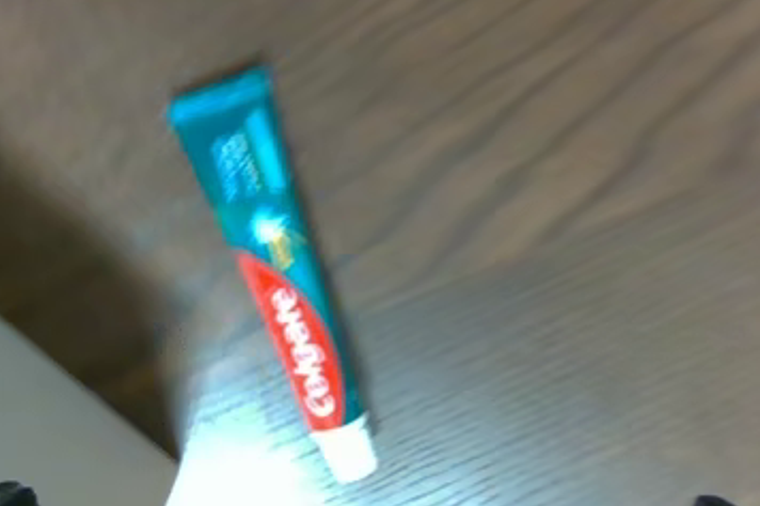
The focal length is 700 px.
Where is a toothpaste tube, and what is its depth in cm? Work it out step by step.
Pixel: (223, 116)
Opposite edges: (214, 84), (358, 477)
Apparent size = √((358 - 214)² + (477 - 84)²) = 419 px
Physical size ≈ 14.7 cm
Distance = focal length × physical size / apparent size = 700 × 14.7 / 419 = 24.6 cm
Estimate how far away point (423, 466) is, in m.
0.274
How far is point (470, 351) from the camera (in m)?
0.262
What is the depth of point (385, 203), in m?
0.245
